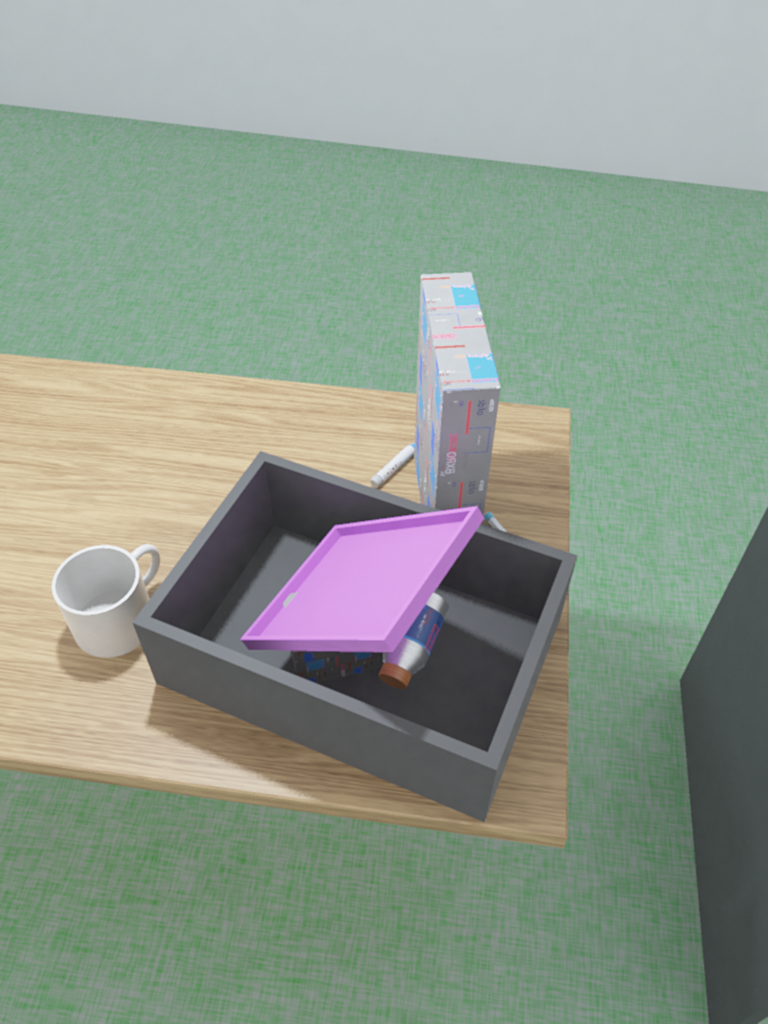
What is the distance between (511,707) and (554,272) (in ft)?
6.872

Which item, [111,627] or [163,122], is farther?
[163,122]

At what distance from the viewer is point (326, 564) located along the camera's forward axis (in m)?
0.972

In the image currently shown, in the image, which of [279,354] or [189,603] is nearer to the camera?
[189,603]

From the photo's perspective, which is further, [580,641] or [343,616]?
[580,641]

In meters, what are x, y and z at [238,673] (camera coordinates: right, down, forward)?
(-0.141, 0.156, 0.856)

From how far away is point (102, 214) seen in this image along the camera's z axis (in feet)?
9.412

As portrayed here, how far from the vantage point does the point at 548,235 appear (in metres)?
2.793

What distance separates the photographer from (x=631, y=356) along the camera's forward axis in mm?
2409

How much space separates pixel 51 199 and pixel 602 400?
6.345 ft

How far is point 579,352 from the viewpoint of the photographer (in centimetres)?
242.0

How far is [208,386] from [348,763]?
61.9 cm

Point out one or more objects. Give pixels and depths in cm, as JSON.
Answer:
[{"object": "bottle", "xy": [414, 644], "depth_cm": 86.9}, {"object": "tray", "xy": [364, 584], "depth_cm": 88.6}]

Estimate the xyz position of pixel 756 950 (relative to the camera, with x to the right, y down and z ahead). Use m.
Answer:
(0.510, 0.600, 1.210)

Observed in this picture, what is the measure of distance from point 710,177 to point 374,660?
2.636m

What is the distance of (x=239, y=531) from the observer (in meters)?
1.014

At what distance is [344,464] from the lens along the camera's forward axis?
3.871 feet

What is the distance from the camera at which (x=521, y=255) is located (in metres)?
2.721
